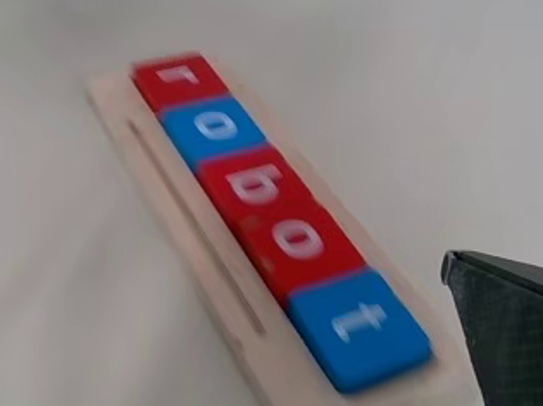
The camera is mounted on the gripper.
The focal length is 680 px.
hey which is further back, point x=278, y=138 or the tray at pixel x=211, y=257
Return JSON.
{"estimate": "point x=278, y=138"}
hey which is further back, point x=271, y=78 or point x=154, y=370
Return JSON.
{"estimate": "point x=271, y=78"}
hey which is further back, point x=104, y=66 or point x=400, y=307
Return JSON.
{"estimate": "point x=104, y=66"}
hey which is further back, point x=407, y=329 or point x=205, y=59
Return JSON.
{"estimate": "point x=205, y=59"}
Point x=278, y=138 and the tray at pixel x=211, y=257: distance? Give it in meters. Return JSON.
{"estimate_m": 0.064}
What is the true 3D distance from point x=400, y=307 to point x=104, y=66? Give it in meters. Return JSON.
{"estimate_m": 0.158}
